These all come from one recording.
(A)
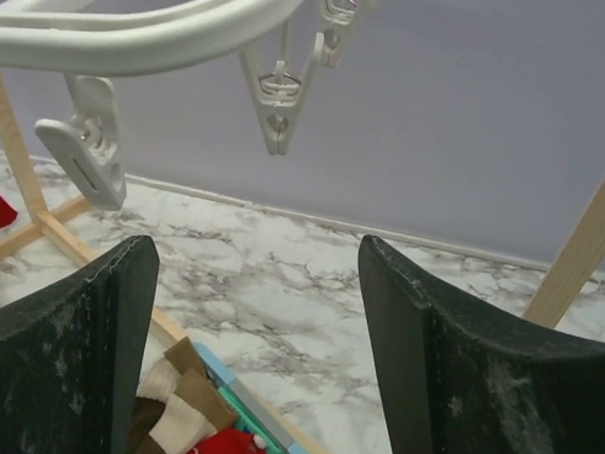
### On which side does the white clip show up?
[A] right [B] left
B

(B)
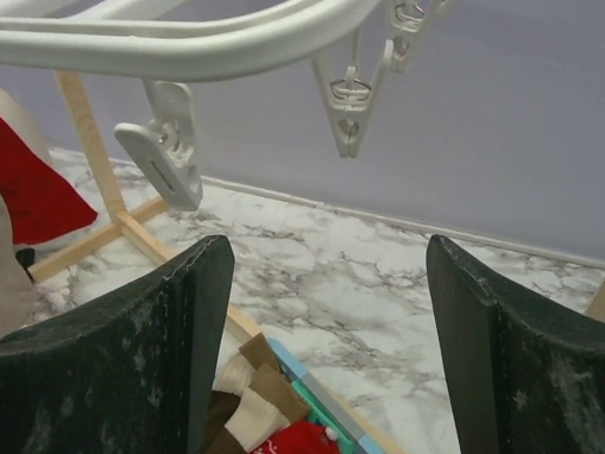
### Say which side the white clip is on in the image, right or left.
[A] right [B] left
B

